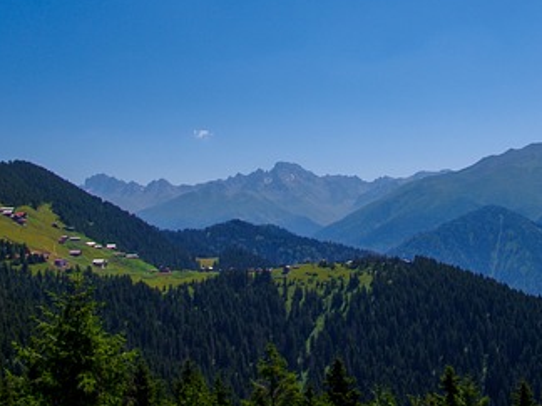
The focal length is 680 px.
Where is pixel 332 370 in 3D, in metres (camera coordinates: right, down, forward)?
(6.09, 16.50, 66.73)

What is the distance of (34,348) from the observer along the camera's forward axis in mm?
26748

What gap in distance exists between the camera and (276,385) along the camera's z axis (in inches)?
2046

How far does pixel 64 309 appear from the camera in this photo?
84.6ft

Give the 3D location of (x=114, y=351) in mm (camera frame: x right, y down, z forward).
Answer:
(-5824, 5585, 26130)

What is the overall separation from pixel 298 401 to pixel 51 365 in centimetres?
3488

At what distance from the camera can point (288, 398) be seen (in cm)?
5342

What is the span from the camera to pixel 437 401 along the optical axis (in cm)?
6883

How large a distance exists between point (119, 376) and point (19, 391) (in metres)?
4.33

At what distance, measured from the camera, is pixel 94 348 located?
83.1 feet

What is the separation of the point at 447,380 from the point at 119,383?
5362cm

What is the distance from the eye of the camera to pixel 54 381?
24.9 m

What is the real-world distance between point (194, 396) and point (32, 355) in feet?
180

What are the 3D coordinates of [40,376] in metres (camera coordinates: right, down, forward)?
(-8.18, 6.22, 25.15)

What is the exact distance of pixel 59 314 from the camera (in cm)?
2660

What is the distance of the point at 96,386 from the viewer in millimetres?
25419
